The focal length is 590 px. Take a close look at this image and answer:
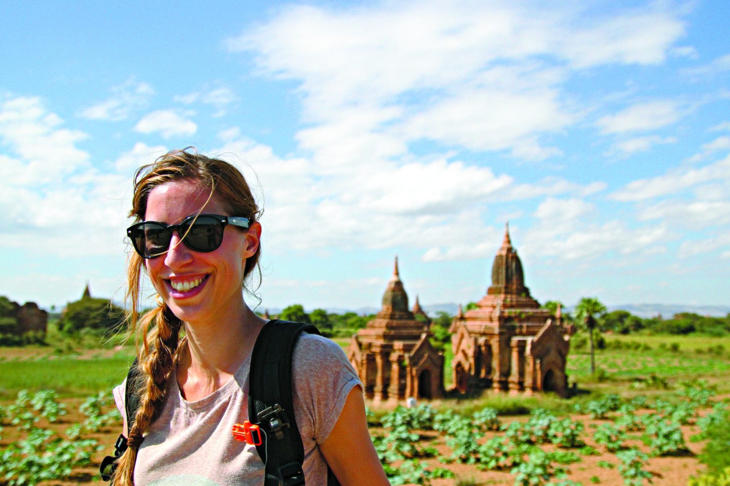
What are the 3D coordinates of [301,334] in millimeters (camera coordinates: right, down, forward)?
(-206, 299, 1950)

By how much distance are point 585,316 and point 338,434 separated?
4178 centimetres

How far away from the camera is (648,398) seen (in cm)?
2748

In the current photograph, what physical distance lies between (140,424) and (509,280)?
29657 mm

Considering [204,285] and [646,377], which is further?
[646,377]

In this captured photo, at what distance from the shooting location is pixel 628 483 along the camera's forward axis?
13103mm

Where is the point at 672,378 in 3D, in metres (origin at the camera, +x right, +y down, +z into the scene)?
(19.68, 8.70, 37.37)

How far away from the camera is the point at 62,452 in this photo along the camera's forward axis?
13467 mm

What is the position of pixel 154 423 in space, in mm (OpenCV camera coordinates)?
(-754, 646, 2171)

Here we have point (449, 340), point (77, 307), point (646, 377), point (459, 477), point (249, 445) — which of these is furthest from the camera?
point (77, 307)

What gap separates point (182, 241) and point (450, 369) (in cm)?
4194

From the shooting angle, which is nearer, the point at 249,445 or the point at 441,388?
the point at 249,445

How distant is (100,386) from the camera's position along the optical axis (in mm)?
31073

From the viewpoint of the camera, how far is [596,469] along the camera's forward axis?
49.8 ft

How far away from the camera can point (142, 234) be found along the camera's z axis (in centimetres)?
214

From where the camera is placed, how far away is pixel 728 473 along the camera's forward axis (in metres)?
7.96

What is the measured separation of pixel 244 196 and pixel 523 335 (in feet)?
92.1

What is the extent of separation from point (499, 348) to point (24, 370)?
30.5 meters

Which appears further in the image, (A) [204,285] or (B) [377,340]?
(B) [377,340]

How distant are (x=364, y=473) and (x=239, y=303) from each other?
2.38 feet

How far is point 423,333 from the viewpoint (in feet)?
91.7

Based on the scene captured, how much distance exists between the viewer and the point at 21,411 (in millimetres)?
21632

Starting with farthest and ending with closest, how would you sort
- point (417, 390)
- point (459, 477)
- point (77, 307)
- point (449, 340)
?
point (77, 307), point (449, 340), point (417, 390), point (459, 477)
